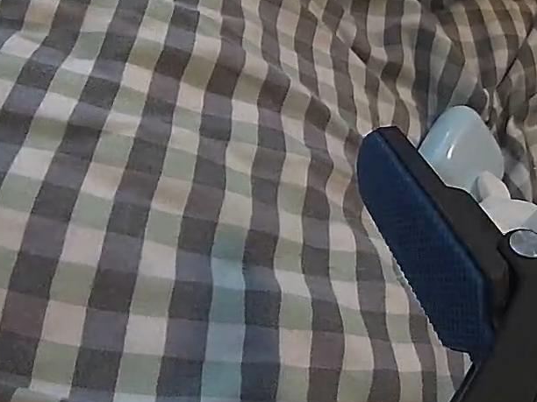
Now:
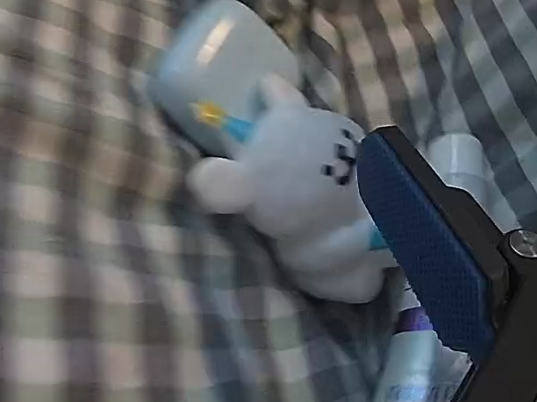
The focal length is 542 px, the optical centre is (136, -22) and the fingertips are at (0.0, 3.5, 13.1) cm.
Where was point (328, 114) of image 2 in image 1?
[520, 202]
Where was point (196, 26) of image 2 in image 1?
[443, 126]
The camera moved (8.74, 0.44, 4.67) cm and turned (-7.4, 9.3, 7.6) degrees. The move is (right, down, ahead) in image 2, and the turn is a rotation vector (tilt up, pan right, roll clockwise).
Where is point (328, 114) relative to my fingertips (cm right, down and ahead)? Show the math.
Same point in image 1: (520, 202)
Lens distortion: too large to triangulate
Depth by eye: about 14.8 cm
Right of the camera: about 5.6 cm
Down from the camera: about 4.0 cm
Offset = (right, down, depth) - fingertips = (5.6, 4.0, 14.8) - (0.0, 3.5, 13.1) = (5.6, 0.5, 1.7) cm
Would closing now pinch that exact spot? no
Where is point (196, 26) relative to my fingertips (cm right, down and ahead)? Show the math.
Same point in image 1: (443, 126)
Lens distortion: too large to triangulate
Depth by eye: about 18.3 cm
Right of the camera = (x - centre x) * depth / focal length = (196 - 136) * 18.3 / 542 = 2.0 cm
Down from the camera = (y - centre y) * depth / focal length = (26 - (-22)) * 18.3 / 542 = 1.6 cm
Offset = (right, down, depth) - fingertips = (2.0, 1.6, 18.3) - (0.0, 3.5, 13.1) = (2.0, -1.9, 5.2) cm
Would closing now pinch that exact spot? no
